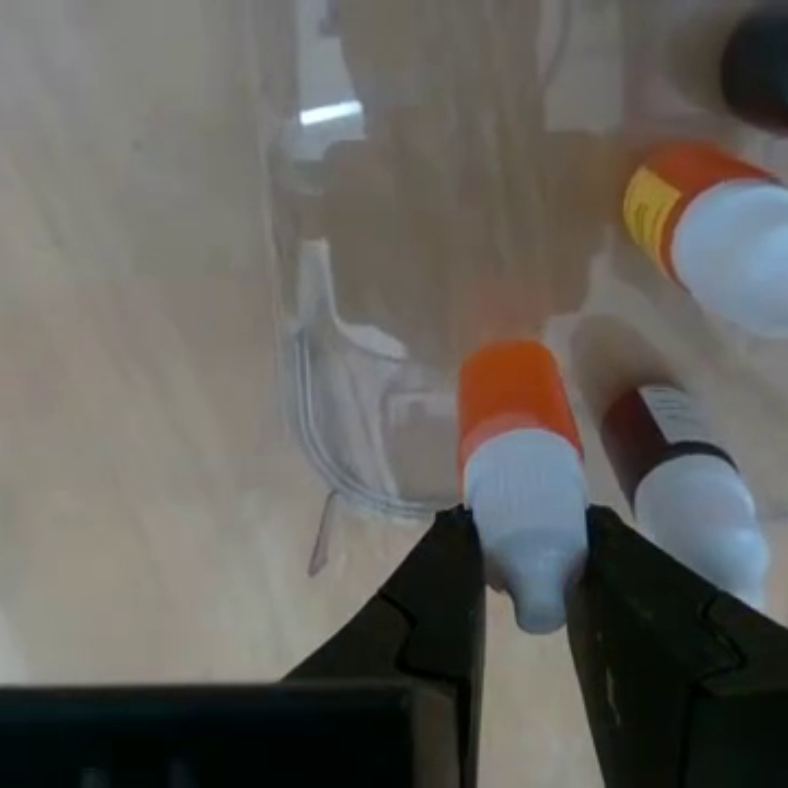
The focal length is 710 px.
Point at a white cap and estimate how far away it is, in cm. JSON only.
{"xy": [758, 252], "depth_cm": 8.9}
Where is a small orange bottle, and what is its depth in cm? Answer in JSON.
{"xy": [519, 438], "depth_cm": 9.9}
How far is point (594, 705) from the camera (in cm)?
8.7
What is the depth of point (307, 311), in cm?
13.3
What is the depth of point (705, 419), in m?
0.15
